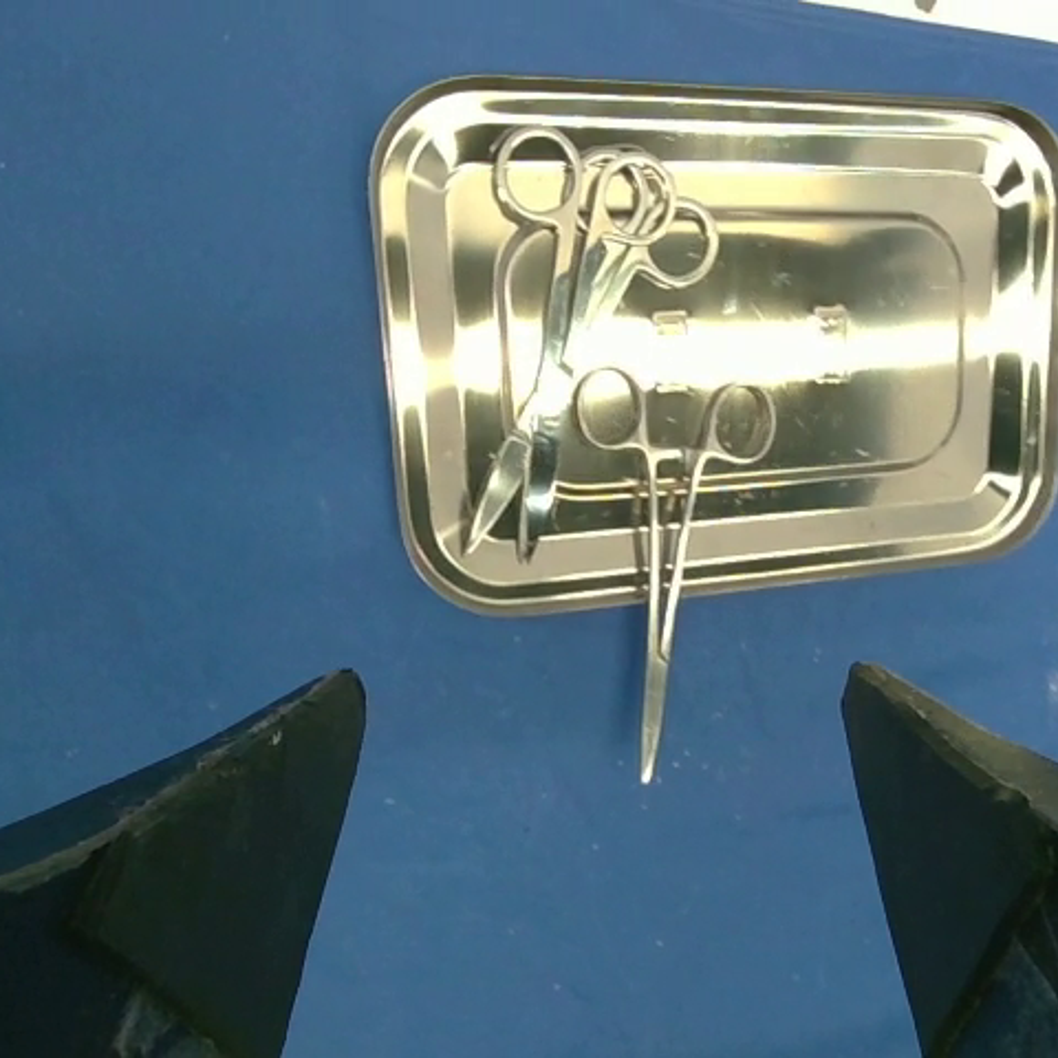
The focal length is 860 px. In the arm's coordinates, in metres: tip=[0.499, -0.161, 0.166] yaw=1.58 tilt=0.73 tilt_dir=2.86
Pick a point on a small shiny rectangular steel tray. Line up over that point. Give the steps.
Small shiny rectangular steel tray: pixel (887, 287)
Going straight down, the gripper lands at: (513, 549)
Offset right in the picture ≈ 0.136 m
Offset up in the picture ≈ 0.090 m
Picture right, in the arm's axes = (cos(yaw), sin(yaw)) = (cos(1.58), sin(1.58)) = (-0.009, 1.000)
Picture up, in the arm's axes = (-sin(yaw), cos(yaw)) = (-1.000, -0.009)
Move = offset right × picture right + offset up × picture up = 0.136 × (-0.009, 1.000) + 0.090 × (-1.000, -0.009) = (-0.091, 0.135) m
New position = tip + move = (0.499, -0.161) + (-0.091, 0.135) = (0.408, -0.026) m
Distance to move = √((-0.091)² + 0.135²) = 0.163 m
Lined up before the move (within 0.02 m)? 0.163 ≥ 0.02, so no
